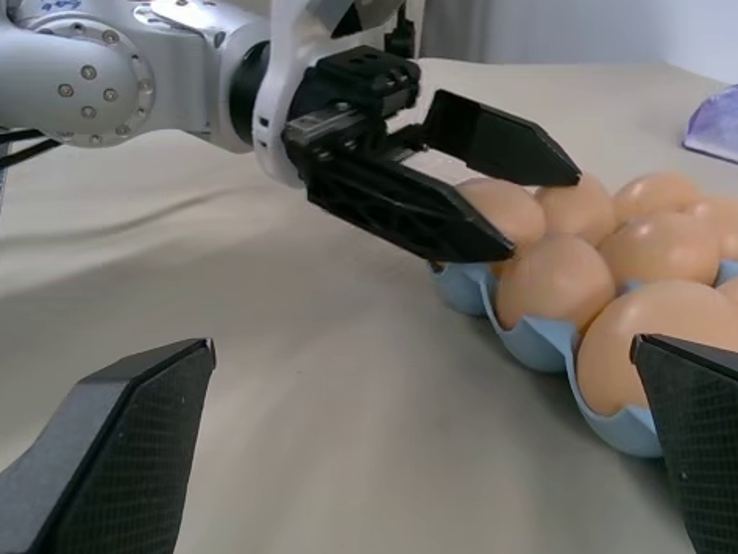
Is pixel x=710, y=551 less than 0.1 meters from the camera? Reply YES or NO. YES.
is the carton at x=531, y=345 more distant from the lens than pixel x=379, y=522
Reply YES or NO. YES.
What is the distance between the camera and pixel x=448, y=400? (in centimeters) It's about 21.3 centimeters away.
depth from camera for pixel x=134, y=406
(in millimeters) The depth is 72 millimeters.
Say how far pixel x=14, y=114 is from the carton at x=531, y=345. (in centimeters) That's roughly 22.1 centimeters.
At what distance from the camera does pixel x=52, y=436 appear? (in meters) Close to 0.067 meters.
